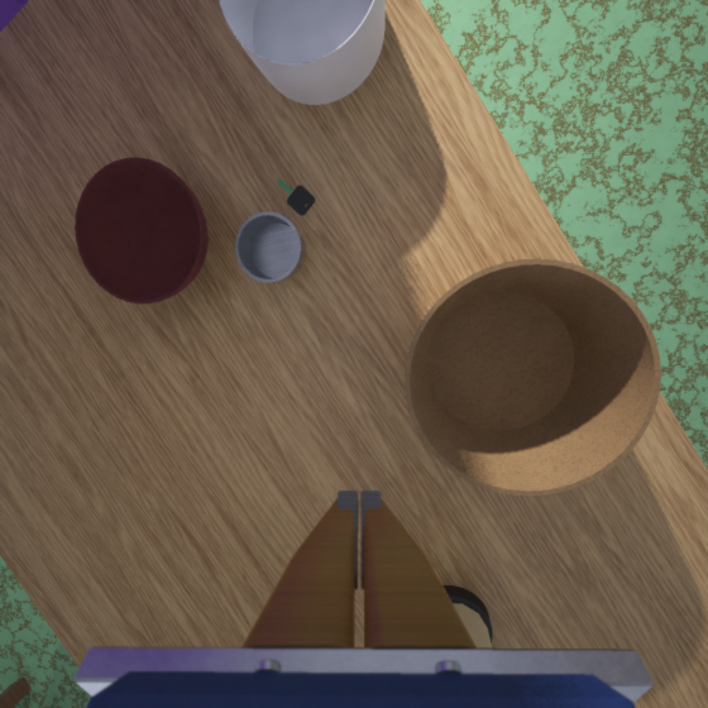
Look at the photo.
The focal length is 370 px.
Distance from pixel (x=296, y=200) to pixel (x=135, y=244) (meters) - 0.204 meters
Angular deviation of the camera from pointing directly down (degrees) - 12 degrees
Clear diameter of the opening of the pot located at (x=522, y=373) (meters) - 0.188 meters
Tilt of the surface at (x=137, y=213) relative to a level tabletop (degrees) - 38 degrees
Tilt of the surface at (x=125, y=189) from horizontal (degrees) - 59 degrees
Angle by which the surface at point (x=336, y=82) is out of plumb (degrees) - 3 degrees
